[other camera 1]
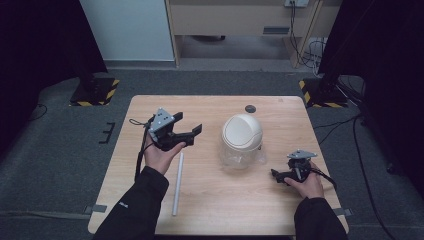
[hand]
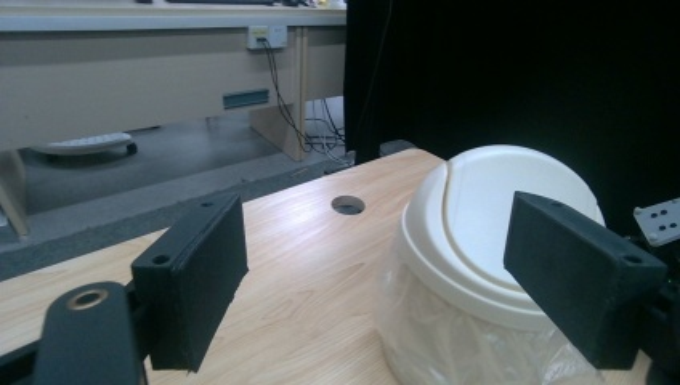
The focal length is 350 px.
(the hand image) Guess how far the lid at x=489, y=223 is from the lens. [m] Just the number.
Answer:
0.215
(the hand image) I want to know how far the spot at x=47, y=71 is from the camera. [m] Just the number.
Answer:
1.086
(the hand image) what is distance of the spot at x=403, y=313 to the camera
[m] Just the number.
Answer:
0.244
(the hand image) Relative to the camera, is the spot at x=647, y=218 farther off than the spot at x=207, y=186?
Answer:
No
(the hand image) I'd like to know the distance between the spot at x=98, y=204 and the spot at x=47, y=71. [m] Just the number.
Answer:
0.559
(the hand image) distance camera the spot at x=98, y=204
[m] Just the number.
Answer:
1.433
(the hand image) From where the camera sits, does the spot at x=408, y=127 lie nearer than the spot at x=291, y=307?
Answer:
No
